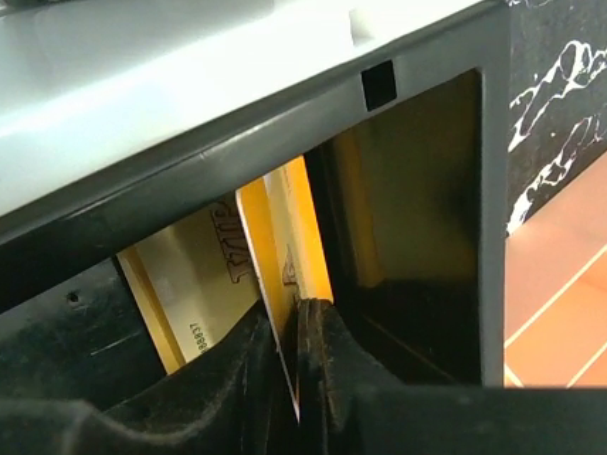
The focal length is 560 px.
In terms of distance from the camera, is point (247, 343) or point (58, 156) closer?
point (58, 156)

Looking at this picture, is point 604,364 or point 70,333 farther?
point 604,364

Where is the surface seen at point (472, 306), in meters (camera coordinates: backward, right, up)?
(-0.143, 0.044, -0.021)

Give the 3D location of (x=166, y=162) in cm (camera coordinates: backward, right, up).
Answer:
(-7.6, -1.8, 0.9)

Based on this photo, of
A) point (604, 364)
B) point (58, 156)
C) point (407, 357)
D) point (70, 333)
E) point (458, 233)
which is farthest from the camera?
point (604, 364)

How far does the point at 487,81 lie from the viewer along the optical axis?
10.7cm

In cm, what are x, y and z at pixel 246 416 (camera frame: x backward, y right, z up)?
(-10.5, -1.1, -3.6)

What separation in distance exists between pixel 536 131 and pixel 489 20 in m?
0.183

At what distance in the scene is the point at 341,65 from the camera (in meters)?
0.088

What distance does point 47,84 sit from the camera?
0.072 m

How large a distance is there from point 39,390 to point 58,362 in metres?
0.010

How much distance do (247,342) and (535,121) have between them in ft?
0.685

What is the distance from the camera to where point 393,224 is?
0.512ft

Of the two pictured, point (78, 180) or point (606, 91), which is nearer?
point (78, 180)

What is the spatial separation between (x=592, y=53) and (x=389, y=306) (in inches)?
7.16

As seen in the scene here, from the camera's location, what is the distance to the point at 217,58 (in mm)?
76

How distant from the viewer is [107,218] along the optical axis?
7.3 cm

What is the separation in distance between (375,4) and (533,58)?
0.184 metres

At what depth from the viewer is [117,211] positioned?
74 millimetres

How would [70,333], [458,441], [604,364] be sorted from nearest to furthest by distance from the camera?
[458,441], [70,333], [604,364]

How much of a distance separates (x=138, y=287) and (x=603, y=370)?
0.773 ft

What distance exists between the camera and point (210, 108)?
0.256ft

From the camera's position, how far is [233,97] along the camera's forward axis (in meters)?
0.079
